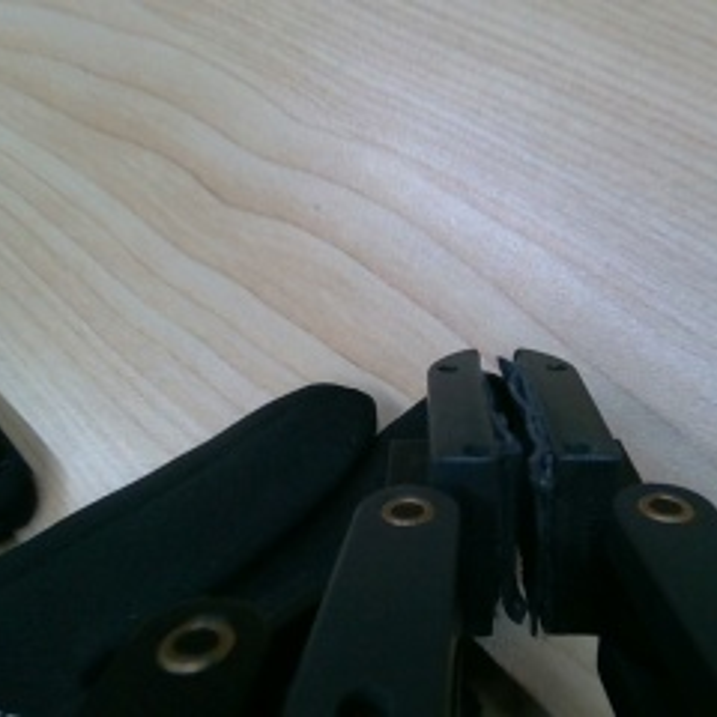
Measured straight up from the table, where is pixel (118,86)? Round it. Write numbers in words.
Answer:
Zero centimetres
